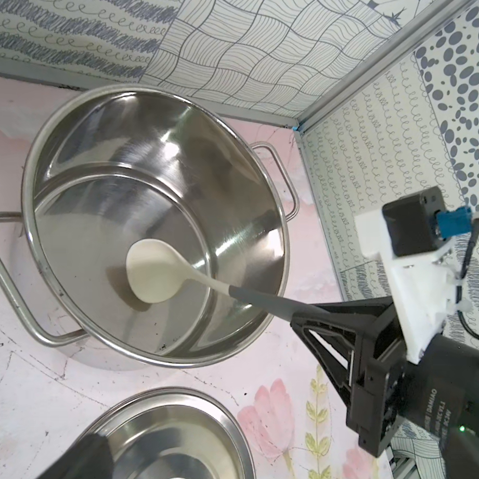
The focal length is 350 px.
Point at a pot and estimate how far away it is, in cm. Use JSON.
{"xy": [139, 167], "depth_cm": 47.1}
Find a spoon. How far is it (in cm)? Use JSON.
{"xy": [156, 264], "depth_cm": 44.1}
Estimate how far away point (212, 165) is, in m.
0.455
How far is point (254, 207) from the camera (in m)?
0.457
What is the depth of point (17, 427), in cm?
34.4
